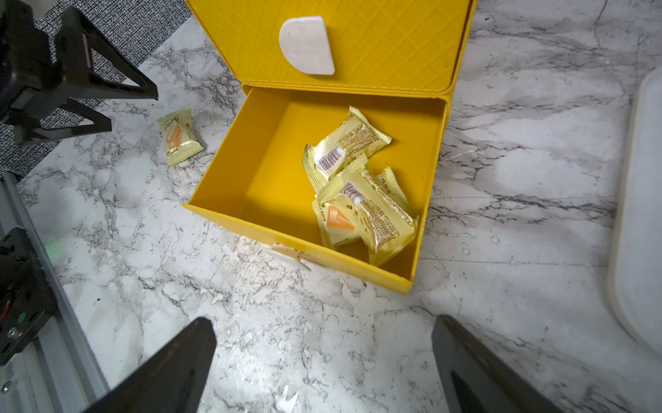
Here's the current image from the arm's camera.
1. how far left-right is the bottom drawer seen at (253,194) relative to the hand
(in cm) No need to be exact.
8 centimetres to the left
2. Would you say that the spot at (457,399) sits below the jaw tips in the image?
yes
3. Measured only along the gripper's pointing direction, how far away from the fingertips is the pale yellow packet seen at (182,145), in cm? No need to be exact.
about 25 centimetres
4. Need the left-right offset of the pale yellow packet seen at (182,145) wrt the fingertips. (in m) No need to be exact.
0.19 metres to the left
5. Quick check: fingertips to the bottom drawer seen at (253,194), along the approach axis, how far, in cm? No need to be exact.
about 17 centimetres
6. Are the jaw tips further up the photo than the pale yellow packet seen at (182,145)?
no
